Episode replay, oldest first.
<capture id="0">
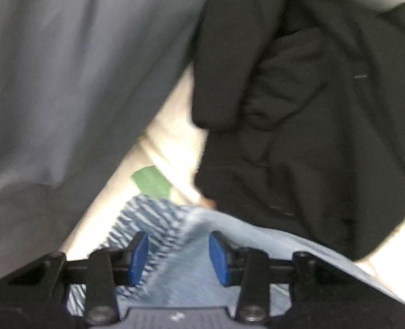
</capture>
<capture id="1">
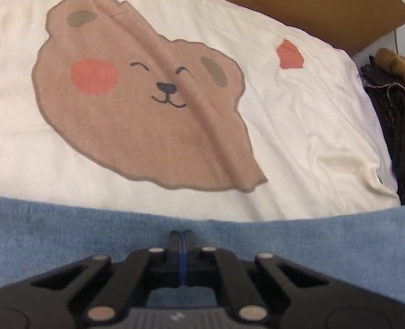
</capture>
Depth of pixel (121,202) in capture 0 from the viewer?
21.7cm
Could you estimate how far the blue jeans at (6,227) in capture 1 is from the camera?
10.2cm
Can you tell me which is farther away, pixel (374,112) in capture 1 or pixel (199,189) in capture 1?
pixel (374,112) in capture 1
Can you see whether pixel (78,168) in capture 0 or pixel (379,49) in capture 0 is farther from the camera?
pixel (78,168) in capture 0
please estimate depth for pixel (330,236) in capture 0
15.9cm
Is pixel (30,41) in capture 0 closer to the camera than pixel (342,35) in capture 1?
yes
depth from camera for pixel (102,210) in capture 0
21.8cm
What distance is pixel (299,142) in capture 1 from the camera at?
25.1cm
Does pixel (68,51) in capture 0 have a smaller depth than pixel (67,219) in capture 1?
no
